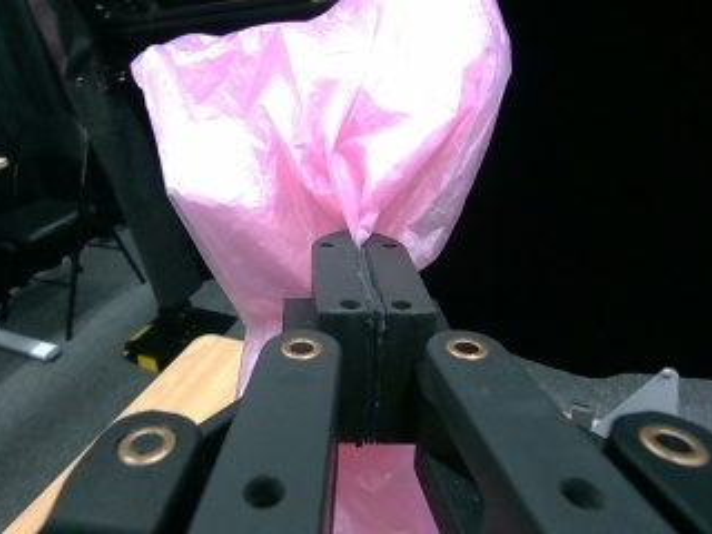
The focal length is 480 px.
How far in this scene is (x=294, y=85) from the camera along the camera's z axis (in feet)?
0.429

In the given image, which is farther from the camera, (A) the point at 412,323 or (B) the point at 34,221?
(B) the point at 34,221

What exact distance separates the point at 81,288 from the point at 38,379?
1.994 feet

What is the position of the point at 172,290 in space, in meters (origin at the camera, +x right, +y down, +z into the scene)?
(-0.620, 0.079, 1.585)

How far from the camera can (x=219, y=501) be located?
0.048m

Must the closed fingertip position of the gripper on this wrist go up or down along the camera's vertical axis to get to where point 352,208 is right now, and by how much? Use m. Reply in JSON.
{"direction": "up", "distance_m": 0.022}

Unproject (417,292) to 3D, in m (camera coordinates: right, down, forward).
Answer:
(0.011, 0.005, 0.091)

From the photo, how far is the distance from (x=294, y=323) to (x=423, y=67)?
8.4 centimetres

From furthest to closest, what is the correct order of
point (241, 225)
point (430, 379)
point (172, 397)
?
point (172, 397) > point (241, 225) > point (430, 379)

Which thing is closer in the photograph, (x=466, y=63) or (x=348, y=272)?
(x=348, y=272)

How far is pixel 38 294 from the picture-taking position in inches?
82.13

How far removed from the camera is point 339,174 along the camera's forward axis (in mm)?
121

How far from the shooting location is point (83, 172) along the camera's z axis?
1756 millimetres

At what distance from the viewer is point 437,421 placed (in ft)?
0.257

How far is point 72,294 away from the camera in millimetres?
1804

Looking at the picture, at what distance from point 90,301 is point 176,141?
220.6cm

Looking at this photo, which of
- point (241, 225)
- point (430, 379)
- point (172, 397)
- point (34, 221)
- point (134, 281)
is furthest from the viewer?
point (134, 281)

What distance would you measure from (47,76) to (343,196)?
256.9 cm

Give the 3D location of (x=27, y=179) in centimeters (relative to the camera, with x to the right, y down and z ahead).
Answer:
(-145.8, -39.2, 202.3)

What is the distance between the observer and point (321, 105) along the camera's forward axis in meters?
0.128

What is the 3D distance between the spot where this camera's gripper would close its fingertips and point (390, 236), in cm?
2.7

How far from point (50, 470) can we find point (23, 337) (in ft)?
2.335

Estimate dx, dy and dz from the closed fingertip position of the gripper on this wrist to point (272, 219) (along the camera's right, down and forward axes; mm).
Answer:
(-22, -20, 10)

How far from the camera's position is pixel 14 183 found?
1963 mm

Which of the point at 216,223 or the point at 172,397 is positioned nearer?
the point at 216,223

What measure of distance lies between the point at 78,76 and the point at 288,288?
4.739 feet

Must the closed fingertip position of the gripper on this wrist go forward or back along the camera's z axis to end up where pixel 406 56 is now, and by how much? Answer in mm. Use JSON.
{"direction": "forward", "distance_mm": 23}
